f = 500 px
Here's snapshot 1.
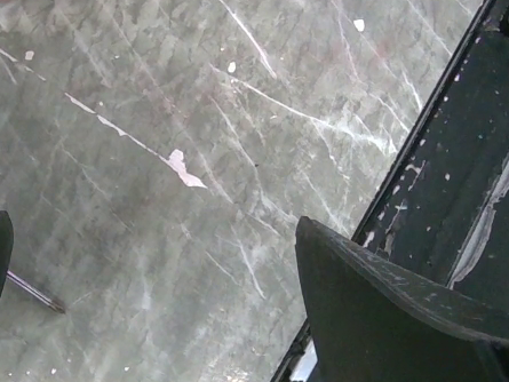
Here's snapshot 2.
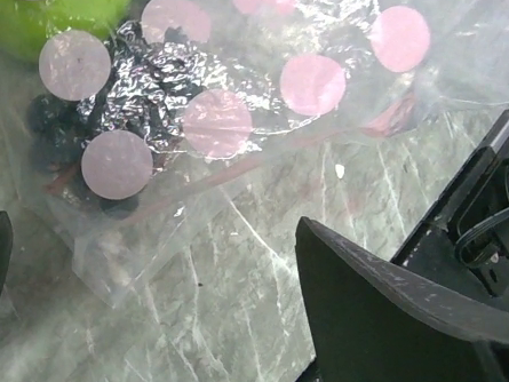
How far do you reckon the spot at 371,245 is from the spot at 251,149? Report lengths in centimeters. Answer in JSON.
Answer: {"estimate_cm": 19.3}
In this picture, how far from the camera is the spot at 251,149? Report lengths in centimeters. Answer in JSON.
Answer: {"estimate_cm": 19.1}
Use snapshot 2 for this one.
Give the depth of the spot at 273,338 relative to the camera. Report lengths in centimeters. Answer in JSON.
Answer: {"estimate_cm": 29.2}
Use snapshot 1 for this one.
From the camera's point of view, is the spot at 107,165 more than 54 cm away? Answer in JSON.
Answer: {"estimate": false}
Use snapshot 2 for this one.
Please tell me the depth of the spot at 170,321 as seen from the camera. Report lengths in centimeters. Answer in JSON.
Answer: {"estimate_cm": 25.5}
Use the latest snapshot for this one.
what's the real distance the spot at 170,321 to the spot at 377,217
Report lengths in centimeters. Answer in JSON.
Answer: {"estimate_cm": 17.8}
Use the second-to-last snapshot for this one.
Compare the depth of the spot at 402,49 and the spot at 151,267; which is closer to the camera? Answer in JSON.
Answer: {"estimate": "spot at 151,267"}
